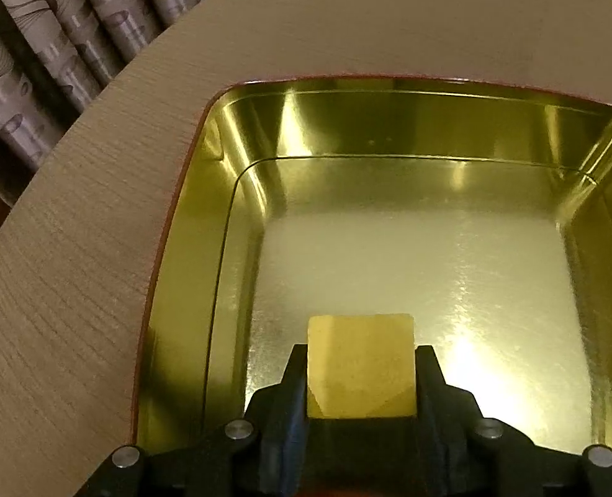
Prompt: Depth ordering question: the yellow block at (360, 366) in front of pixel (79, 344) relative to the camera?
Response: Yes

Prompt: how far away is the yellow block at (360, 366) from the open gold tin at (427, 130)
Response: 9.7 centimetres

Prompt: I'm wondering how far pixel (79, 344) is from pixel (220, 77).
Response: 16.3 centimetres

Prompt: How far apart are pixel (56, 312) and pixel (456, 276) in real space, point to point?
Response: 18.8 centimetres

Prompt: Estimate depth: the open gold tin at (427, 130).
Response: 14.4 centimetres

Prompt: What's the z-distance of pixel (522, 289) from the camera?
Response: 13.2 centimetres

